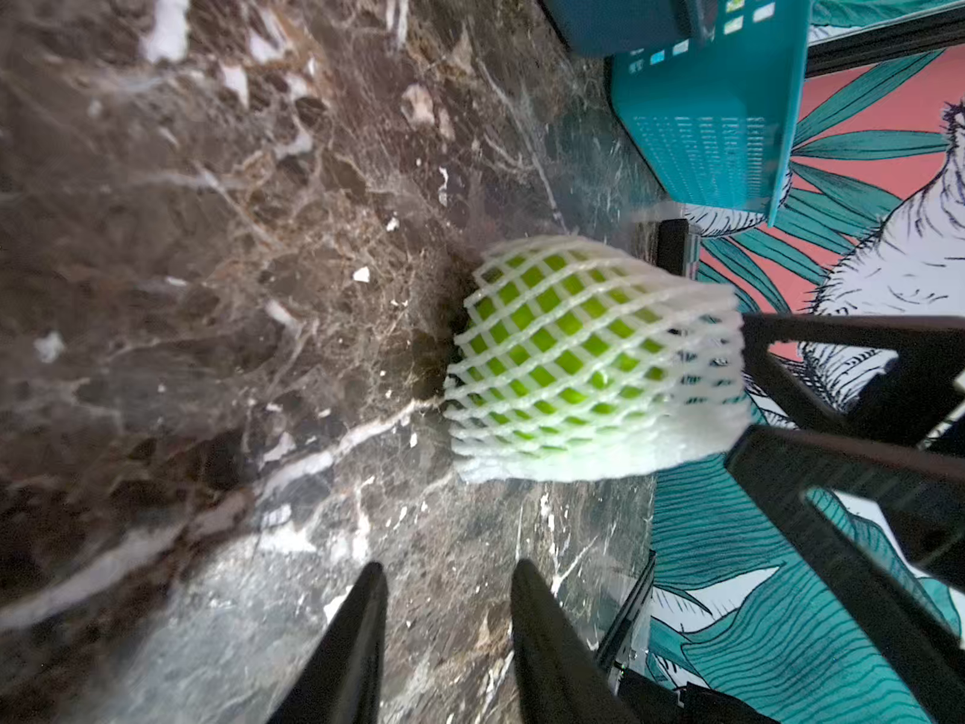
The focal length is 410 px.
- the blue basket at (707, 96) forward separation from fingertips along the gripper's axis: 221 mm
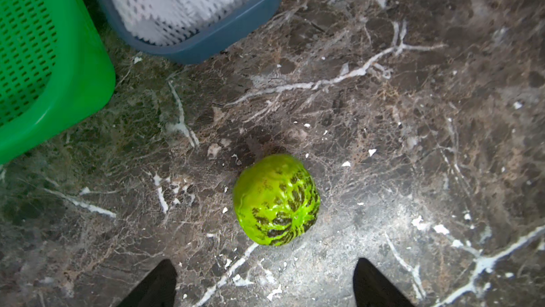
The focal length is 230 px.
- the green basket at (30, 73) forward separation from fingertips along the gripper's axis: 181 mm
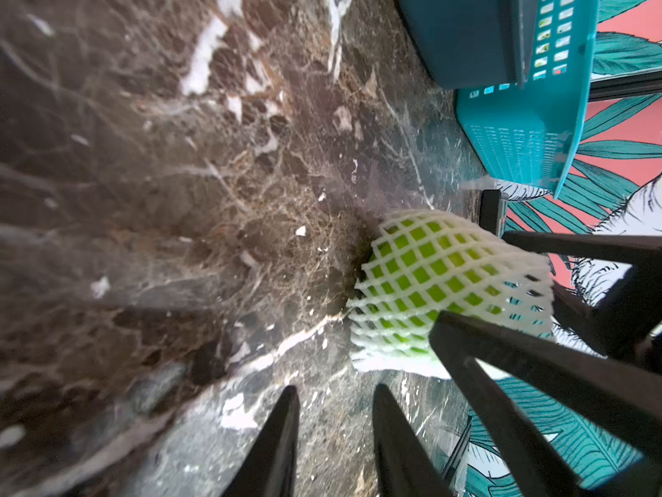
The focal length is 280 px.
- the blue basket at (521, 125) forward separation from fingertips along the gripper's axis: 218 mm
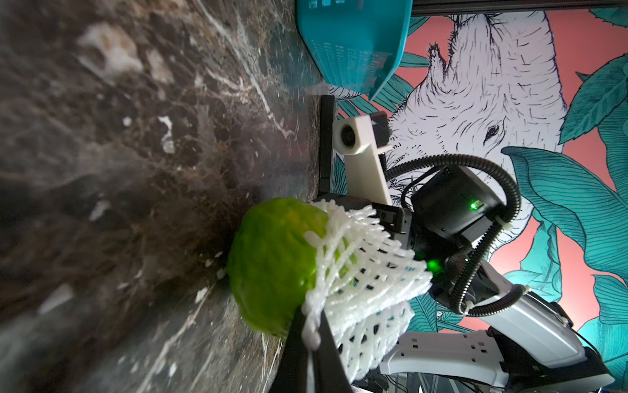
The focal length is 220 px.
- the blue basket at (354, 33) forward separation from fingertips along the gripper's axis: 191 mm
